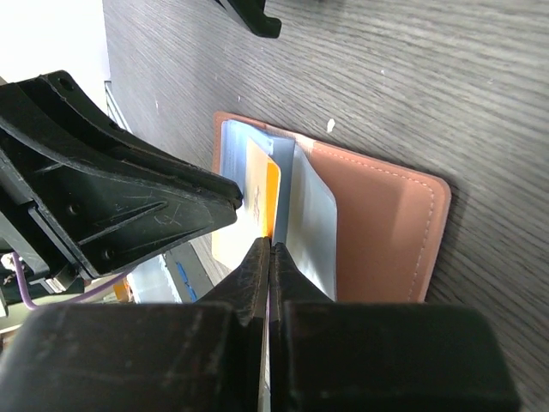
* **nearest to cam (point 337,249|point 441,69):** Point 441,69.
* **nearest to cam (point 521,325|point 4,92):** Point 521,325.
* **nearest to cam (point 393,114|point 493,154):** Point 493,154.
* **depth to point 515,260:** 8 centimeters.
